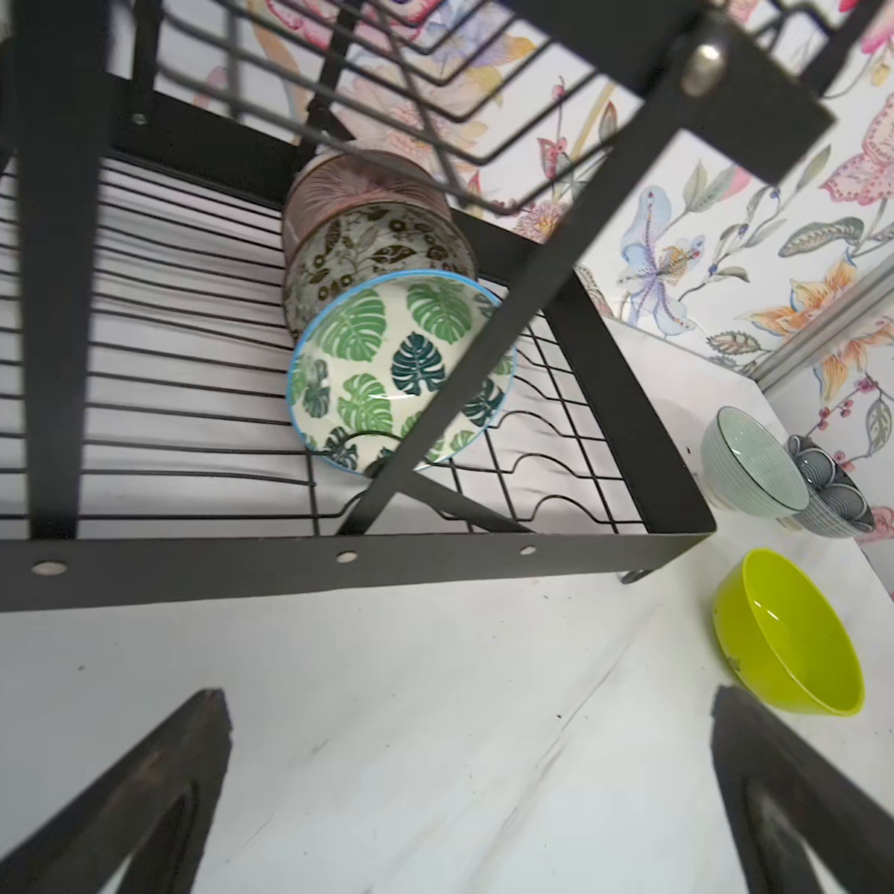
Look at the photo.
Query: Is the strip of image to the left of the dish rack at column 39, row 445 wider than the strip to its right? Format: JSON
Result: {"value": "no"}
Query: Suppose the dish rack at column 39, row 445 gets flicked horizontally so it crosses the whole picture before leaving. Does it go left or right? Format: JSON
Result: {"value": "right"}
